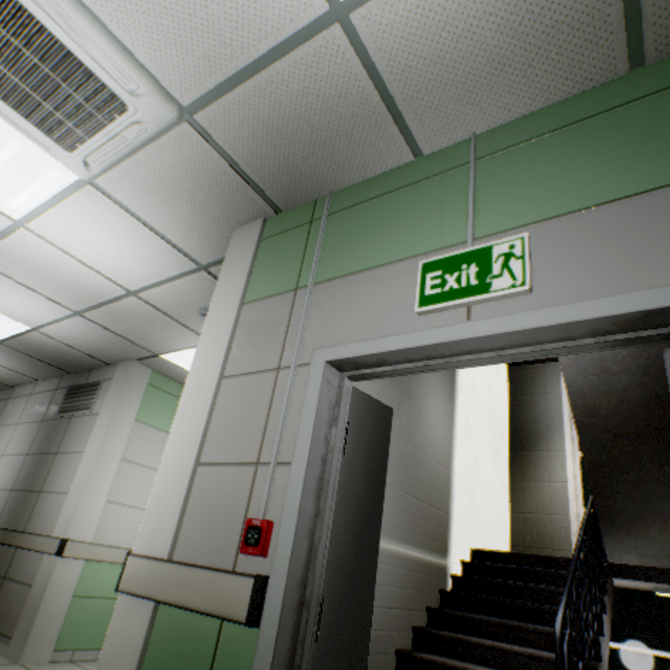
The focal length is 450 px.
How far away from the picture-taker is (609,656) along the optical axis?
5676mm

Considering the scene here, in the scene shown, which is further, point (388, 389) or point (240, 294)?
point (388, 389)

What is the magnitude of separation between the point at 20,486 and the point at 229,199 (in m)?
5.35

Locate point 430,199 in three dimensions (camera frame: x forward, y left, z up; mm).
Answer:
(2324, -484, 672)

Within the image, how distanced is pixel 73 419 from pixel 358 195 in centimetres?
524

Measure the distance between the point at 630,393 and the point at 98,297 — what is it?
482 centimetres

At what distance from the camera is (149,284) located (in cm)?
413

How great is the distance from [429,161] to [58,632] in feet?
18.4

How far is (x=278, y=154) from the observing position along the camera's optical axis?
266 cm

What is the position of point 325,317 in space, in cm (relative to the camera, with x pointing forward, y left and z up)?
(234, 4, 8)

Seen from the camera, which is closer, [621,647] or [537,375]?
[621,647]

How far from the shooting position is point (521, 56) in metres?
2.01

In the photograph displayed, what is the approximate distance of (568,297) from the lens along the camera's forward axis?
165 centimetres

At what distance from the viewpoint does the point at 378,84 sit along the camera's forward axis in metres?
2.24

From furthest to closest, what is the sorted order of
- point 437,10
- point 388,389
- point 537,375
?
1. point 537,375
2. point 388,389
3. point 437,10

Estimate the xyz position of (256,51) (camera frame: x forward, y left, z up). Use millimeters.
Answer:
(2185, 358, 1289)

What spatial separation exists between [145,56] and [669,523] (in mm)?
5332

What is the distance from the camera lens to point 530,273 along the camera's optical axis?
5.82 feet

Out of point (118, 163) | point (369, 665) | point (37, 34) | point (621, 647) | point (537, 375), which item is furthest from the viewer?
point (537, 375)

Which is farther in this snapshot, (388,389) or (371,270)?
(388,389)

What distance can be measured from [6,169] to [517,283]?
10.8 ft

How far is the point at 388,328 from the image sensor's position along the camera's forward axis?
207 centimetres

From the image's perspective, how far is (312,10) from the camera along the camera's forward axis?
2.00 m
